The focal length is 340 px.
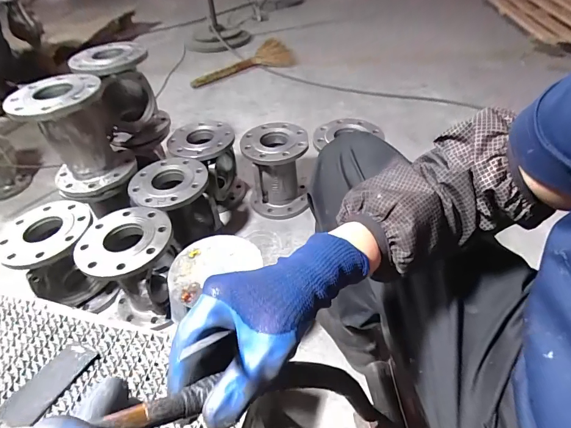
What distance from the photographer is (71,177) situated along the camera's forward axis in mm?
872

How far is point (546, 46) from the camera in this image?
1.651 m

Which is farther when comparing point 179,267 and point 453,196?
point 179,267

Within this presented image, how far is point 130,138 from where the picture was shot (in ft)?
3.235

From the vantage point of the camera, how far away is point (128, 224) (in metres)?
0.759

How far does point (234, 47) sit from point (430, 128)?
143.6 cm

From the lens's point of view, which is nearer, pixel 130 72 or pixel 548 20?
pixel 130 72

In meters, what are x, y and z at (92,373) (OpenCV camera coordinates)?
(-0.306, 0.253, 0.547)

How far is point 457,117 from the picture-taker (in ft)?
5.067

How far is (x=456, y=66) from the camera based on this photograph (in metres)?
1.632

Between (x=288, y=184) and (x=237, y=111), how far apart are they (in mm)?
825

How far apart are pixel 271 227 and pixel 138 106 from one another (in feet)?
1.835

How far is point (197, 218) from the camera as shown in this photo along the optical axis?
92.0 cm

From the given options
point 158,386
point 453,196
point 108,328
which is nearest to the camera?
point 453,196

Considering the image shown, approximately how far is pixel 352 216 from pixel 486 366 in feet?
0.642

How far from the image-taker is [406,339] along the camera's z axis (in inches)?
15.90

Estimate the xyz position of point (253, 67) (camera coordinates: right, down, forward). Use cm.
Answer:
(-19.1, -87.4, 205.1)

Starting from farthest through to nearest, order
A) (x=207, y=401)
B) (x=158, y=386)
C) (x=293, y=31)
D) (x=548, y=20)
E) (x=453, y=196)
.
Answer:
(x=293, y=31)
(x=548, y=20)
(x=158, y=386)
(x=453, y=196)
(x=207, y=401)

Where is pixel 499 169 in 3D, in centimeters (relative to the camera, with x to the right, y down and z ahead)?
(17.4, -3.6, 28.0)

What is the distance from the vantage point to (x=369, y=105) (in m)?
1.691

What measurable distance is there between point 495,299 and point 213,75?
187.3 centimetres

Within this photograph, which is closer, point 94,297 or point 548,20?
point 94,297

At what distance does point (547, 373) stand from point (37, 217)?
3.078 ft
